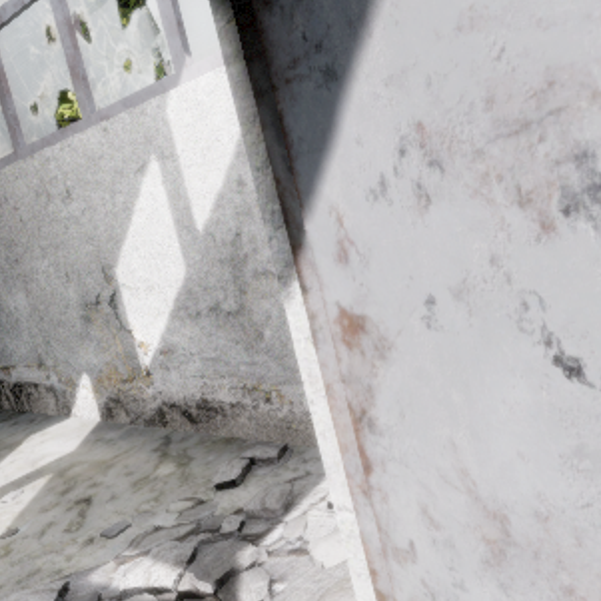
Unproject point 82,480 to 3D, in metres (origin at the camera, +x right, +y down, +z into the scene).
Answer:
(-1.60, 1.32, 5.01)

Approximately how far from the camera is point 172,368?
212 inches

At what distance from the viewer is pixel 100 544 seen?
391 cm

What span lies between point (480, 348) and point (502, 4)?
1.81 feet

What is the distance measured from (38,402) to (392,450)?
6.75m

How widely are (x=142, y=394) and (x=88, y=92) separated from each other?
8.51ft

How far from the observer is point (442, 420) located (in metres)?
1.22

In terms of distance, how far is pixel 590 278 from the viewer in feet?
2.92

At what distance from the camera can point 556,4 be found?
807 mm

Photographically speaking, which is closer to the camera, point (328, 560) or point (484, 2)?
point (484, 2)

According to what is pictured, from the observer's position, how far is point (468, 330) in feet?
3.61

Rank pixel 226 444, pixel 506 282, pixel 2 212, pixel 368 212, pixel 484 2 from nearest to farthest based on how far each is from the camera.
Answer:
pixel 484 2
pixel 506 282
pixel 368 212
pixel 226 444
pixel 2 212

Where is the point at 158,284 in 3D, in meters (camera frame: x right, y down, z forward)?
(-1.11, -0.14, 5.18)

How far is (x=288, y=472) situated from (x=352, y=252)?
314 cm

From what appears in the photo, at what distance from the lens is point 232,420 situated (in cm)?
502

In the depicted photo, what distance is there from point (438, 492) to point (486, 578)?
179mm

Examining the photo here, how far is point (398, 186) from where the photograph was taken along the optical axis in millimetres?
1132

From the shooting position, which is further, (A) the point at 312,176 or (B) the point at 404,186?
(A) the point at 312,176

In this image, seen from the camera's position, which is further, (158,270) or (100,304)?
(100,304)

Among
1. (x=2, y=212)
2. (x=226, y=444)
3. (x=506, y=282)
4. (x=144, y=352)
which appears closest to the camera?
(x=506, y=282)

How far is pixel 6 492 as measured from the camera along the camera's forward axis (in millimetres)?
5180

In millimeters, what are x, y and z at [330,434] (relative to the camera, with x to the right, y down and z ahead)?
(80, 329, 1622)

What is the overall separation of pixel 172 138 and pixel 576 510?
4058mm
